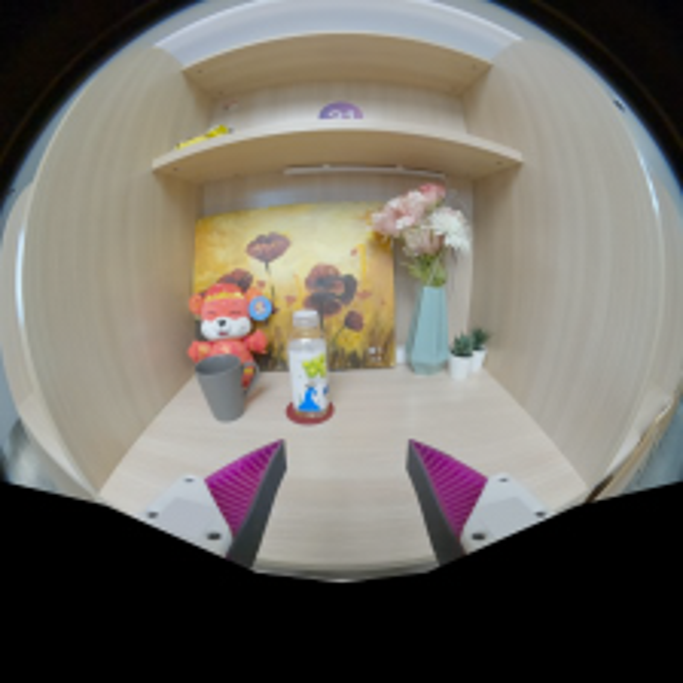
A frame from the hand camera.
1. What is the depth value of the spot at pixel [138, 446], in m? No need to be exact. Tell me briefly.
Relative to the camera, the spot at pixel [138, 446] sits at a depth of 0.34 metres.
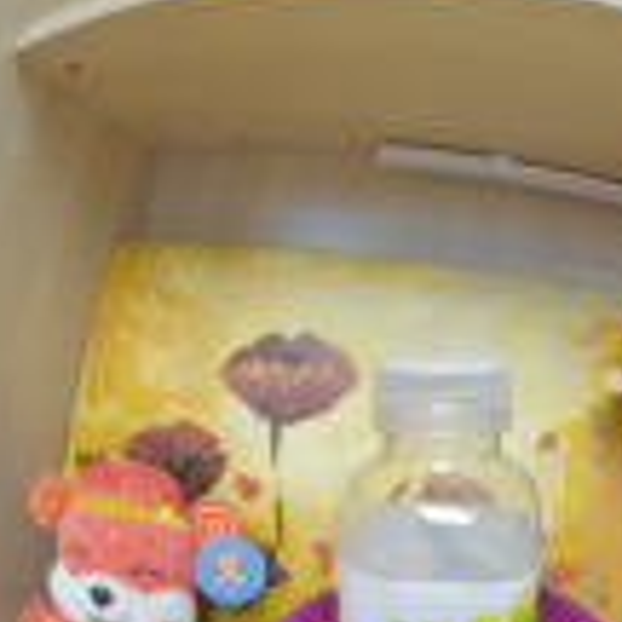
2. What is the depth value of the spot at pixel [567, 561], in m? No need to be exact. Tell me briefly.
Relative to the camera, the spot at pixel [567, 561] sits at a depth of 0.30 metres.
